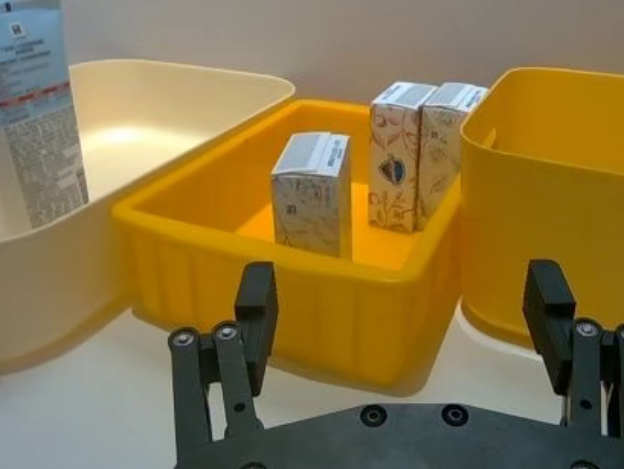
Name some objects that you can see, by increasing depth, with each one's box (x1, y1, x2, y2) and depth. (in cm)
yellow plastic bin: [113, 101, 459, 388]; 29.3 cm
small patterned box: [272, 133, 352, 258]; 30.7 cm
small patterned box: [417, 82, 487, 229]; 41.4 cm
small patterned box: [368, 82, 436, 232]; 42.0 cm

